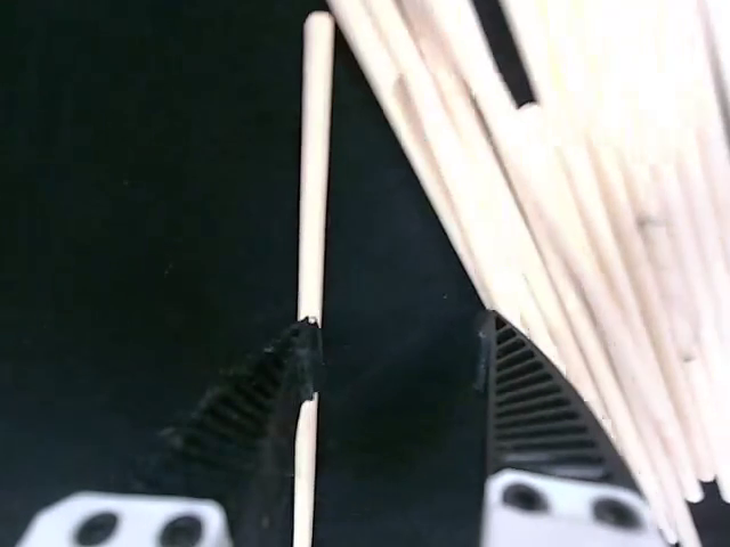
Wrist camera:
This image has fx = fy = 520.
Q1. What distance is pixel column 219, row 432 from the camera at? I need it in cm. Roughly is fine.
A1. About 9 cm

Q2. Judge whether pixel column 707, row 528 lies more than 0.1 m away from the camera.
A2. Yes

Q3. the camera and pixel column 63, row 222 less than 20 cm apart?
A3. Yes

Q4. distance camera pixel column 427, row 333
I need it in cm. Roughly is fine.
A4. About 14 cm

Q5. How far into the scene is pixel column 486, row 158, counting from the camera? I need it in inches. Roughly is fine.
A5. About 5 in

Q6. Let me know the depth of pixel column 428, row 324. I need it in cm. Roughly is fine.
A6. About 14 cm

